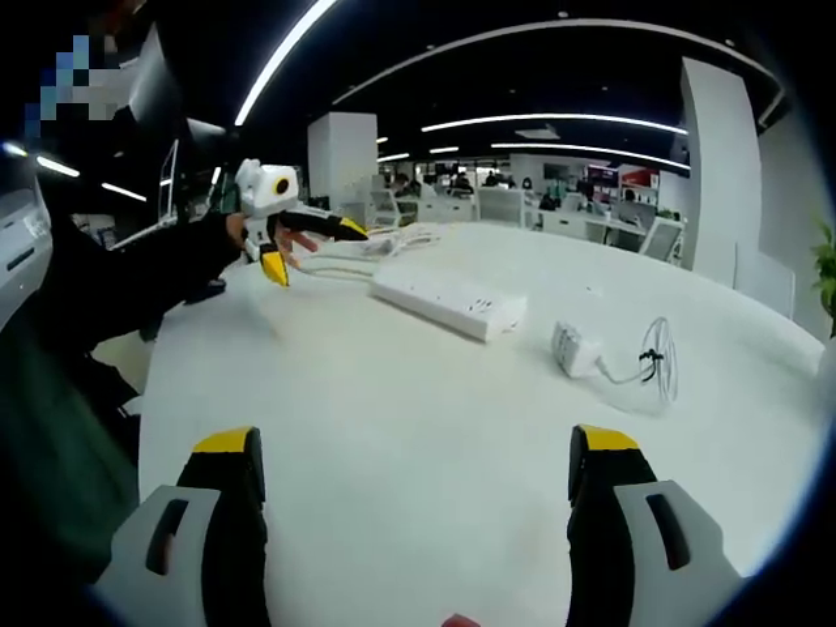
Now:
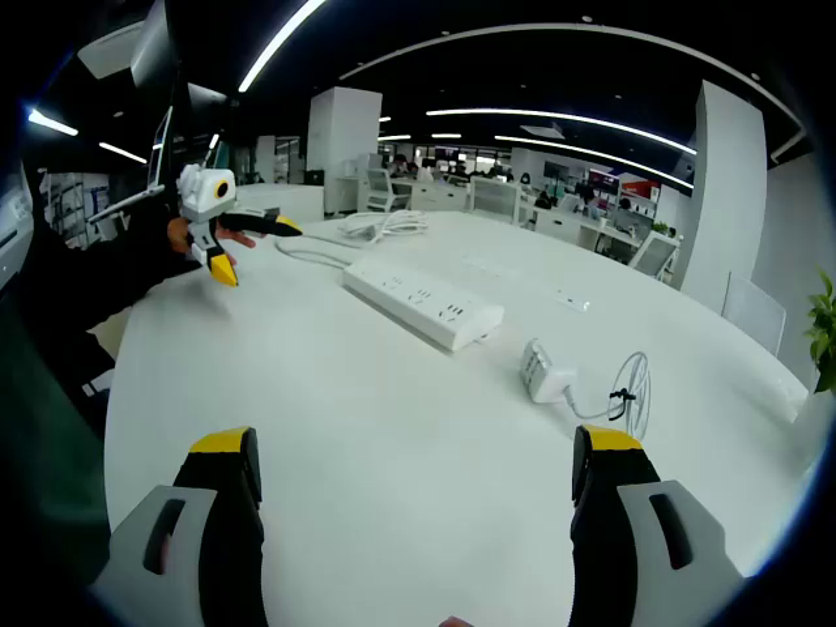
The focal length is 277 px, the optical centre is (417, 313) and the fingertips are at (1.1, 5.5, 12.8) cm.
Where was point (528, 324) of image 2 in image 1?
[553, 309]
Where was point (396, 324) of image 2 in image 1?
[428, 324]
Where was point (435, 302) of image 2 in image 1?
[463, 298]
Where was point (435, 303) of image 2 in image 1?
[464, 299]
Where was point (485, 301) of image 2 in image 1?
[509, 294]
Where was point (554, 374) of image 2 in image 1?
[585, 346]
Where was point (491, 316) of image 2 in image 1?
[517, 306]
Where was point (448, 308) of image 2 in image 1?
[477, 302]
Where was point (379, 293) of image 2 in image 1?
[408, 297]
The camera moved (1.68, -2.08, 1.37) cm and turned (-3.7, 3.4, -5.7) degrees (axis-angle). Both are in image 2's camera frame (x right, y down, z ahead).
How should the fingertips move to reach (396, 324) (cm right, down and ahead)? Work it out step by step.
In image 1: (428, 324)
Lens distortion: small
Without the rotation = (428, 324) rotated by (3.7, -3.4, 5.7) degrees = (411, 306)
Shift in y = 306 - 324 = -18 px
Pixels from centre = 306 - 313 = -7 px
Depth = (focal length * move down - pixels from centre * move ahead) / shift = (277 * (-2.08) - (-7) * 1.37) / (-18) = (-576.16 - (-9.59)) / (-18) = -566.57 / (-18) = 31.5 cm
Right of the camera = (x - centre x) * depth / focal length = (396 - 417) * 31.5 / 277 = -2.4 cm
Down from the camera = (y - centre y) * depth / focal length = (324 - 313) * 31.5 / 277 = 1.3 cm
Offset = (right, down, depth) - fingertips = (-2.4, 1.3, 31.5) - (1.1, 5.5, 12.8) = (-3.5, -4.2, 18.7) cm
Would the fingertips close on that exact spot? no
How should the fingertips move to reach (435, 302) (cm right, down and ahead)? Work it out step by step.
In image 1: (463, 298)
Lens distortion: small
Without the rotation = (463, 298) rotated by (3.7, -3.4, 5.7) degrees = (449, 284)
Shift in y = 284 - 302 = -18 px
Pixels from centre = 284 - 313 = -29 px
Depth = (focal length * move down - pixels from centre * move ahead) / shift = (277 * (-2.08) - (-29) * 1.37) / (-18) = (-576.16 - (-39.73)) / (-18) = -536.43 / (-18) = 29.8 cm
Right of the camera = (x - centre x) * depth / focal length = (435 - 417) * 29.8 / 277 = 1.9 cm
Down from the camera = (y - centre y) * depth / focal length = (302 - 313) * 29.8 / 277 = -1.2 cm
Offset = (right, down, depth) - fingertips = (1.9, -1.2, 29.8) - (1.1, 5.5, 12.8) = (0.8, -6.7, 17.0) cm
Would the fingertips close on that exact spot? no
